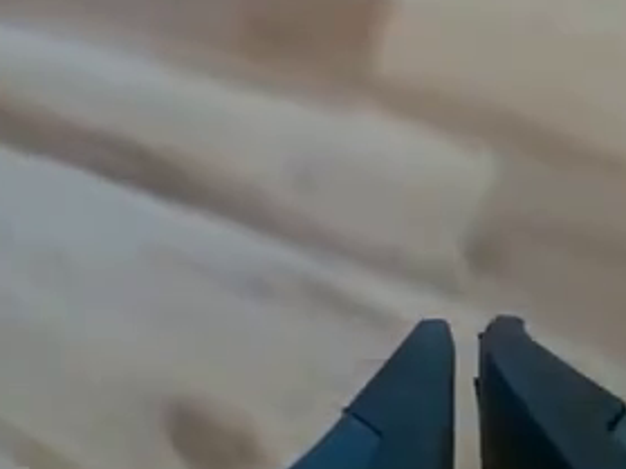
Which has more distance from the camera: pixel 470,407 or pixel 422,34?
pixel 422,34
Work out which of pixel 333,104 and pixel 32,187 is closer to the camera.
pixel 333,104
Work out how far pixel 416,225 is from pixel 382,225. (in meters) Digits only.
0.010
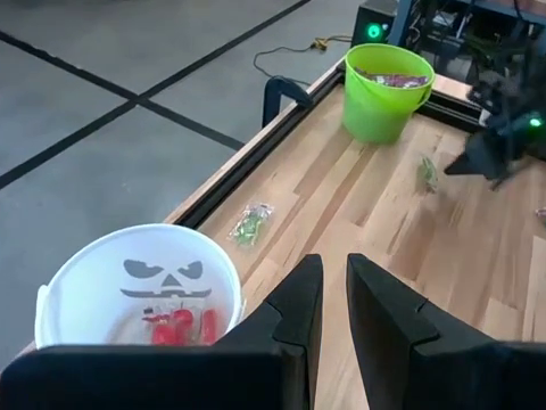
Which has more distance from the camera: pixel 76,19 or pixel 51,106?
pixel 76,19
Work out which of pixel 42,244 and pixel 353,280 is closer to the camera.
pixel 353,280
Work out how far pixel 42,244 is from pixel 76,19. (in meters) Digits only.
2.099
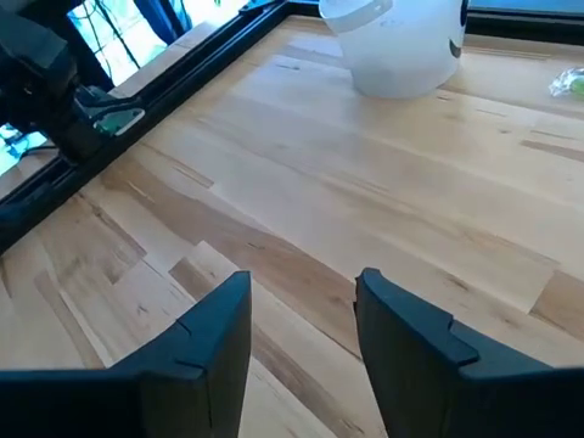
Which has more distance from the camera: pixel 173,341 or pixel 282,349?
pixel 282,349
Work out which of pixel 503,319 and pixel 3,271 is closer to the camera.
pixel 503,319
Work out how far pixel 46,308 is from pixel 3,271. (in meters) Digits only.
0.108
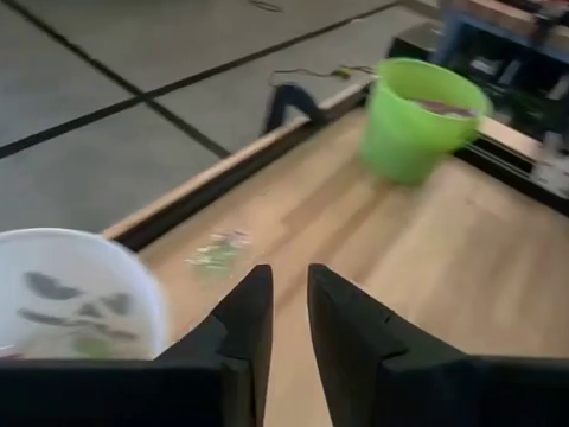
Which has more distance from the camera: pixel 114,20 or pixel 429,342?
pixel 114,20
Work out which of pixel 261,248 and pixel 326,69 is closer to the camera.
pixel 261,248
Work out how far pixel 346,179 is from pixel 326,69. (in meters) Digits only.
2.526
